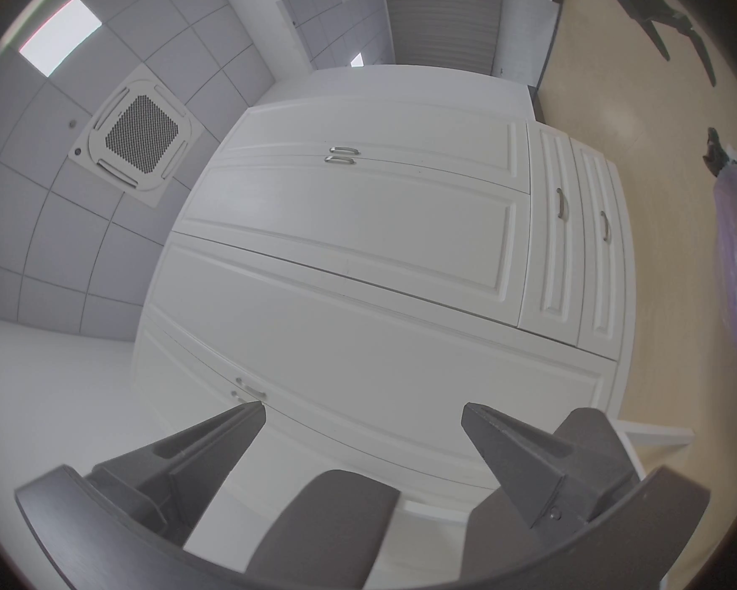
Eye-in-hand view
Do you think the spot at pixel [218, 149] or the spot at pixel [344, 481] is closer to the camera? spot at pixel [344, 481]
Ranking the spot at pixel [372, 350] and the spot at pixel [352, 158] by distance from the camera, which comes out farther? spot at pixel [352, 158]
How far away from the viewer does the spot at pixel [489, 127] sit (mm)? 596
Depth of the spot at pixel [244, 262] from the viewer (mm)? 629
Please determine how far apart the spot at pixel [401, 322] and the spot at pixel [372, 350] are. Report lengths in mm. 96
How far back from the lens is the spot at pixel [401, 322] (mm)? 510
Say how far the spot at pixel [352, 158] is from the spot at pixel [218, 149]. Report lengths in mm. 750
